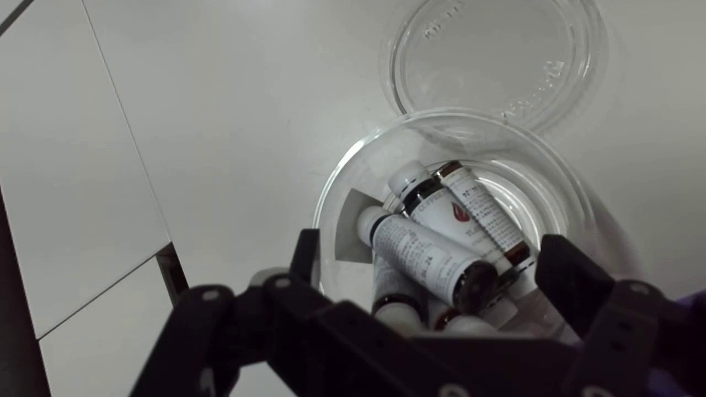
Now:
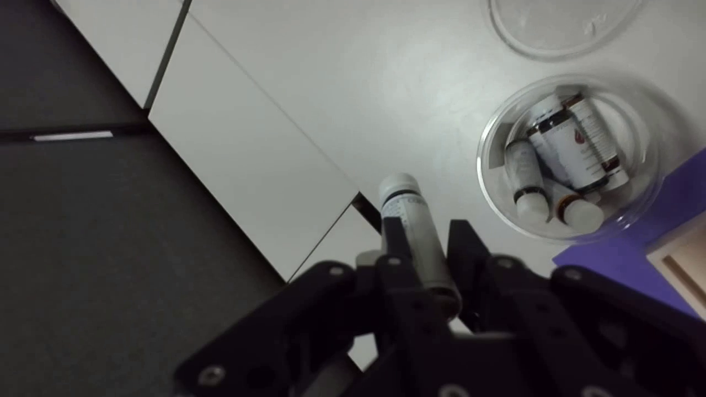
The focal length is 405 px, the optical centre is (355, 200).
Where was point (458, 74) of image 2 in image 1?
[335, 127]
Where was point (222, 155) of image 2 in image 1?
[30, 141]
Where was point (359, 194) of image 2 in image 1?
[170, 246]
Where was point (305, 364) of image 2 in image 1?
on the gripper
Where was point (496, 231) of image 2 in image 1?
hidden
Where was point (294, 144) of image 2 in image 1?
[119, 154]
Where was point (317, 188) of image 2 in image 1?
[122, 221]
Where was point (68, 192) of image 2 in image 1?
out of view
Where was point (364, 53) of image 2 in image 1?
[237, 68]
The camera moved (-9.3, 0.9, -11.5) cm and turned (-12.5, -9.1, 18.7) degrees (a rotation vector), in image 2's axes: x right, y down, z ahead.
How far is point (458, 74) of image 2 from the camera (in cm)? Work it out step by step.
Match in image 1: (335, 127)
Lens distortion: small
Without the rotation = (335, 127) rotated by (12.5, 9.1, -18.7) degrees = (360, 32)
Disparity in x = 360 - 458 = -98 px
Pixels from centre = 360 - 355 = 5 px
Depth = (focal length * move right - pixels from centre * move ahead) / disparity = (405 * (-9.3) - 5 * (-11.5)) / (-98) = (-3766.5 - (-57.5)) / (-98) = -3709 / (-98) = 37.8 cm
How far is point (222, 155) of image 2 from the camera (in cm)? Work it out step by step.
Match in image 1: (30, 141)
Lens distortion: small
Without the rotation = (30, 141) rotated by (12.5, 9.1, -18.7) degrees = (102, 151)
Disparity in x = 102 - 222 = -120 px
Pixels from centre = 102 - 355 = -253 px
Depth = (focal length * move right - pixels from centre * move ahead) / disparity = (405 * (-9.3) - (-253) * (-11.5)) / (-120) = (-3766.5 - 2909.5) / (-120) = -6676 / (-120) = 55.6 cm
